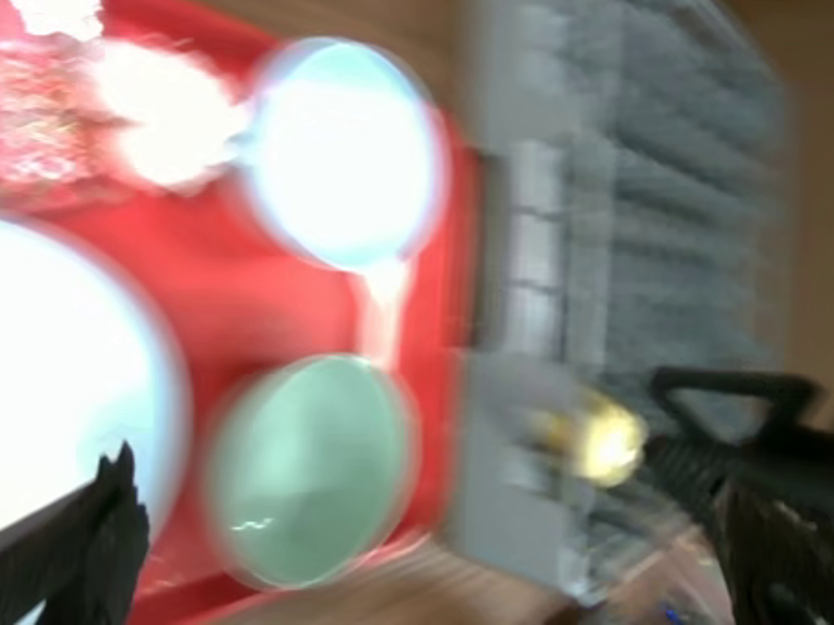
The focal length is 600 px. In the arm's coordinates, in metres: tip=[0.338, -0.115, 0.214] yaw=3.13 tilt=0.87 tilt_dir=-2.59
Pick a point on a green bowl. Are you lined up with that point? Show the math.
Green bowl: at (309, 461)
Going straight down, the gripper lands at: (56, 361)
Gap right in the image: about 0.131 m
Gap up in the image: about -0.072 m
Image right, in the arm's axes = (cos(yaw), sin(yaw)) = (cos(3.13), sin(3.13)) = (-1.000, 0.012)
Image up, in the arm's axes = (-sin(yaw), cos(yaw)) = (-0.012, -1.000)
Move = gap right * image right + gap up * image up = 0.131 * (-1.000, 0.012) + (-0.072) * (-0.012, -1.000) = (-0.130, 0.074) m
Target = tip + move = (0.338, -0.115) + (-0.130, 0.074) = (0.208, -0.041) m
Distance to move = sqrt((-0.130)^2 + 0.074^2) = 0.150 m
Lined up (within 0.02 m)? 0.150 >= 0.02, so no
